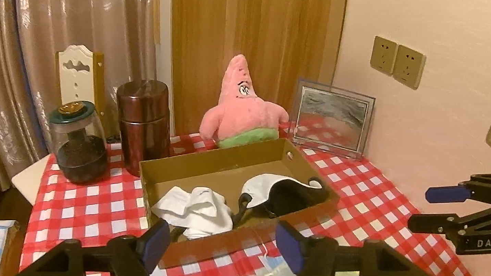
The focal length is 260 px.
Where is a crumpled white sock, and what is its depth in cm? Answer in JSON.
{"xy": [196, 212], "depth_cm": 41.0}
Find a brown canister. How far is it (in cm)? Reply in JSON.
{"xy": [143, 126], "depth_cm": 48.3}
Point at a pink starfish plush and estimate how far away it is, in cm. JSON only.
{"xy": [244, 114], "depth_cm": 55.0}
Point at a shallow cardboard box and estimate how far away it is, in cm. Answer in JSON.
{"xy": [217, 160], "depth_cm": 54.8}
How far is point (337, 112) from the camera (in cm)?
60.7
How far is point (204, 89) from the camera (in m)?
0.637
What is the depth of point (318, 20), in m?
0.601
